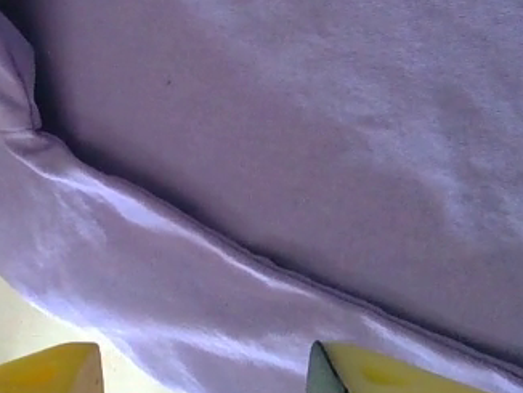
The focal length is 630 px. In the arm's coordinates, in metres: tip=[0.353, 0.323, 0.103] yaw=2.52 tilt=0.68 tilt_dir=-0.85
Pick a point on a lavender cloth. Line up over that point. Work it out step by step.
Lavender cloth: pixel (520, 122)
Where the gripper would land: (422, 196)
Error right in the picture ≈ 0.019 m
Error up in the picture ≈ 0.023 m
Picture right, in the arm's axes = (cos(yaw), sin(yaw)) = (cos(2.52), sin(2.52)) = (-0.813, 0.582)
Picture up, in the arm's axes = (-sin(yaw), cos(yaw)) = (-0.582, -0.813)
Move = error right * picture right + error up * picture up = 0.019 * (-0.813, 0.582) + 0.023 * (-0.582, -0.813) = (-0.029, -0.008) m
Target = tip + move = (0.353, 0.323) + (-0.029, -0.008) = (0.324, 0.315) m
Length of the move = sqrt((-0.029)^2 + (-0.008)^2) = 0.030 m
Lined up before the move (within 0.02 m)? 0.030 >= 0.02, so no
